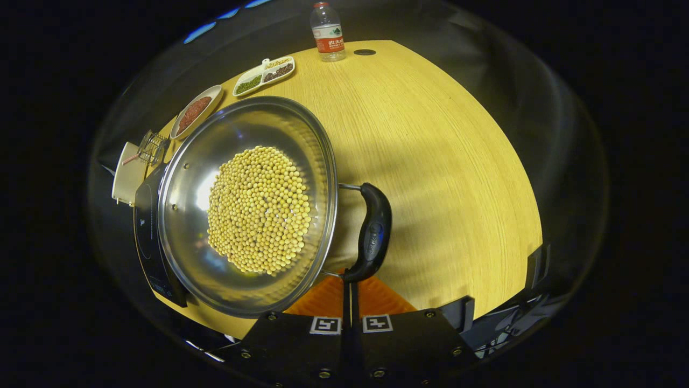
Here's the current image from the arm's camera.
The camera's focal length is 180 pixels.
Prompt: Is pixel [332, 324] set back farther from the camera than pixel [351, 174]? Write 1 for yes and 0 for no.
Response: 0

Prompt: What's the depth of pixel [424, 305] in this frame?
Response: roughly 5.9 inches

Prompt: what depth is pixel [395, 213] at
Response: roughly 7.2 inches

Prompt: Can you tell how far pixel [417, 100] is from the camera?
Response: roughly 8.8 inches

Prompt: How far does pixel [332, 324] sit from pixel [322, 99]?
Response: roughly 12.4 inches

Prompt: From where the camera sits, does pixel [464, 160] lie nearer than pixel [322, 99]? Write 1 for yes and 0 for no.
Response: 1

